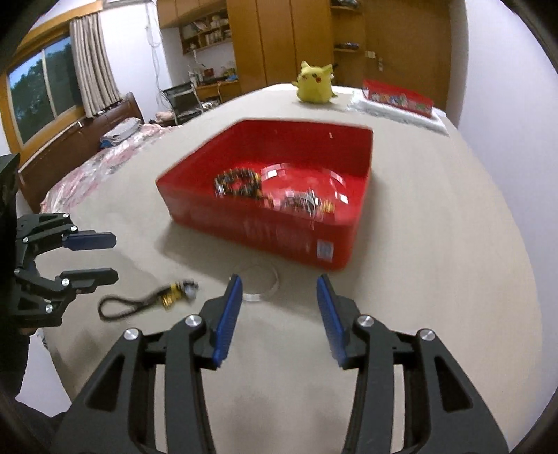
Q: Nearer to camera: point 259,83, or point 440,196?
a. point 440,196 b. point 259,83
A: a. point 440,196
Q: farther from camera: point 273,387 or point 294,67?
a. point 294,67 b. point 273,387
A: a. point 294,67
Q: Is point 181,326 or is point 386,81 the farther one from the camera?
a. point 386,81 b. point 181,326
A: a. point 386,81
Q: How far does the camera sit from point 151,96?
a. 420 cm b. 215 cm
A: b. 215 cm
